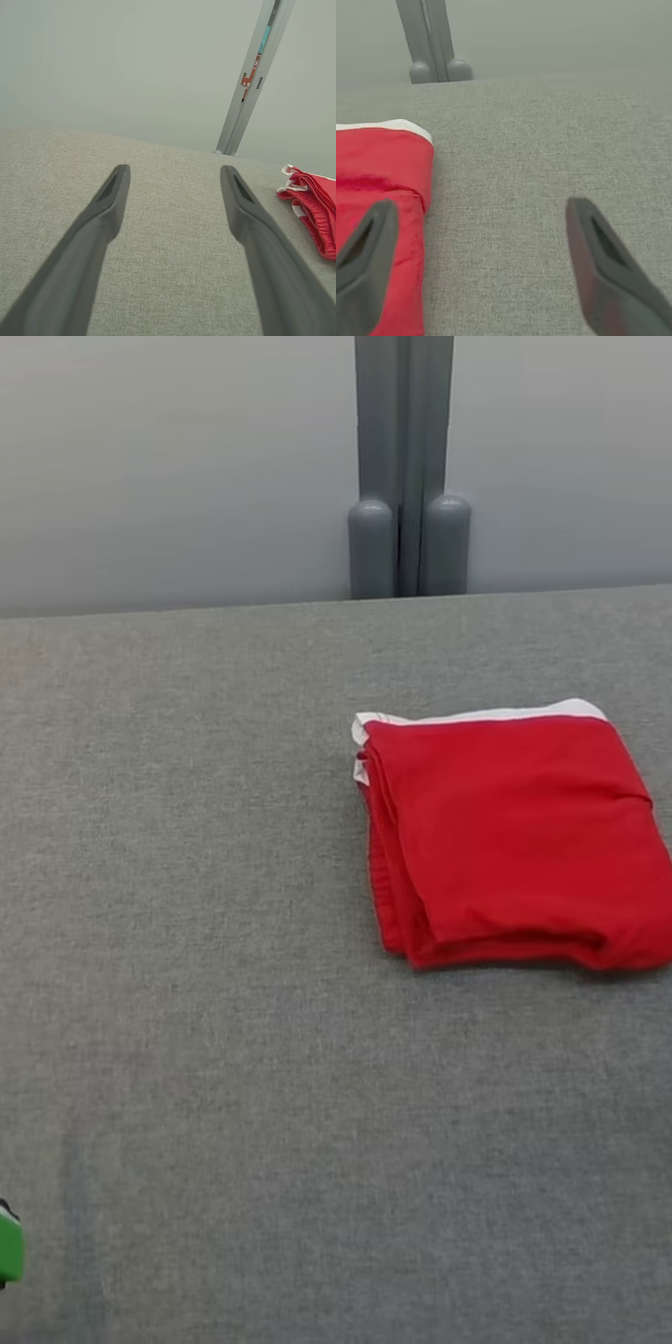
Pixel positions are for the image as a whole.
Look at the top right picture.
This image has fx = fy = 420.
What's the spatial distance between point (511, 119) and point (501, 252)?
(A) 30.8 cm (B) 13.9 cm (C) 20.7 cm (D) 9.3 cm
B
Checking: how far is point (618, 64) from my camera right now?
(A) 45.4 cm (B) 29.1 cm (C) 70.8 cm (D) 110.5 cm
C
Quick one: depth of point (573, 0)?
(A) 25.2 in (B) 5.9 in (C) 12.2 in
A
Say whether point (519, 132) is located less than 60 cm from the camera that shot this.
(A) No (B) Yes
B
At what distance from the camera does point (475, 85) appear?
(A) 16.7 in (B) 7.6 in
A
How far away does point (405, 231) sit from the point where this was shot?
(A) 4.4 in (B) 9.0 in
B
